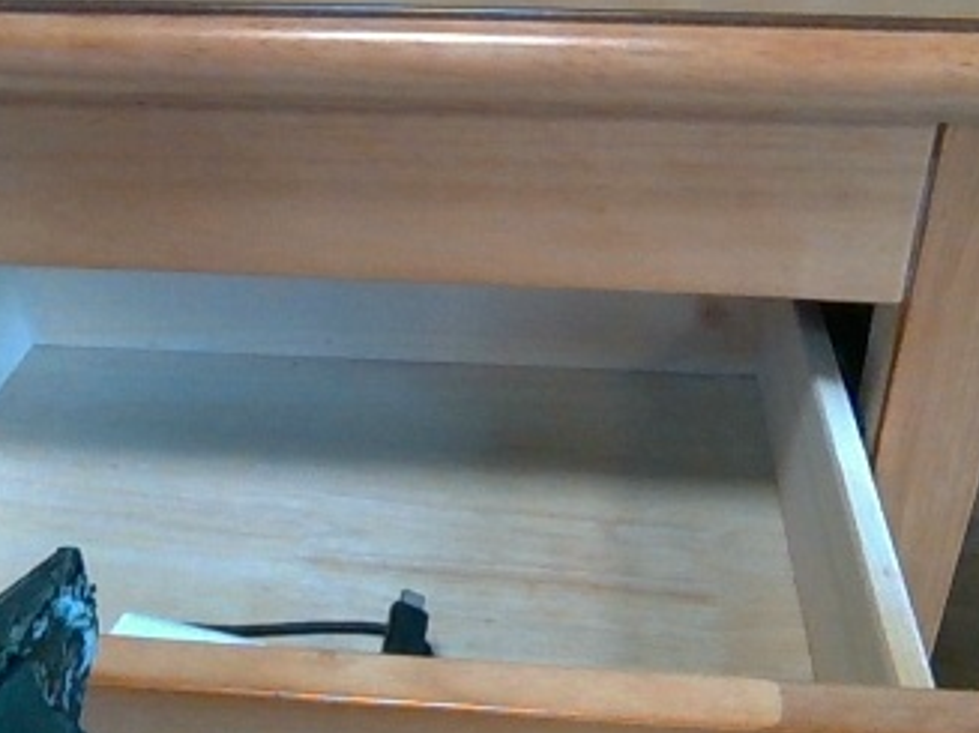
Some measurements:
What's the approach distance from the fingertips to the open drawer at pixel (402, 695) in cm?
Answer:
9.5 cm
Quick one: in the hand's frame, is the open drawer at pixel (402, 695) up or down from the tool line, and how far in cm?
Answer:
12.0 cm down
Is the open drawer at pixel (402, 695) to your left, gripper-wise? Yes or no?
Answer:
yes
